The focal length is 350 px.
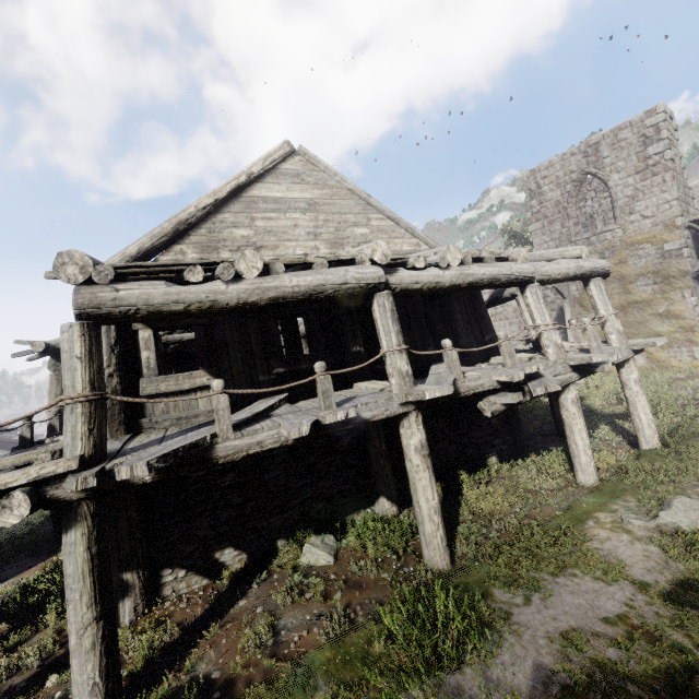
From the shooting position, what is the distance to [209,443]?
4.49 meters

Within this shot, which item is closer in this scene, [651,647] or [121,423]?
[651,647]

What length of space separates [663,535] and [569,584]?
198cm

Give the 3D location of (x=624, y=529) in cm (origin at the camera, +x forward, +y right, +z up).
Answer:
(556, 437, -286)

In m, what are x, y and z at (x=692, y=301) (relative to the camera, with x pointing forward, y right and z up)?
(14.66, 14.41, 1.99)

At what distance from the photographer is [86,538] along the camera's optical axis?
3.93 meters

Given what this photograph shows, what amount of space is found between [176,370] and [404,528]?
1689 centimetres

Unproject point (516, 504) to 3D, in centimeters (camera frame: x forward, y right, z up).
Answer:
(715, 341, -316)

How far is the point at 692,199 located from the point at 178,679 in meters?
24.8

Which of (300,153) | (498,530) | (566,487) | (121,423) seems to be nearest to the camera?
(121,423)

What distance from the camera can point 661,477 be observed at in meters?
6.70

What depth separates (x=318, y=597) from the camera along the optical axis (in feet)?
18.0

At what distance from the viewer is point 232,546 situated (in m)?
6.51

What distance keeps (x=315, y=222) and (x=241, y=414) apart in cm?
518

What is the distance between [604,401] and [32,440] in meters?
18.4

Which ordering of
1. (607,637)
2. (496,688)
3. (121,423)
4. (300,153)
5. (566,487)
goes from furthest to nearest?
(300,153), (566,487), (121,423), (607,637), (496,688)

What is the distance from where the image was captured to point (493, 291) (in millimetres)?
12086

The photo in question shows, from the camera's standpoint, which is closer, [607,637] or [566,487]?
[607,637]

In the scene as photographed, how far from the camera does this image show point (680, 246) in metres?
14.7

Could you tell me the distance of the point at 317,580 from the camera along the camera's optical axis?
5.80 m

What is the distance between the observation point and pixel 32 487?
379cm

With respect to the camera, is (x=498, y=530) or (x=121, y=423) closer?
(x=121, y=423)

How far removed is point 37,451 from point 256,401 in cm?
344
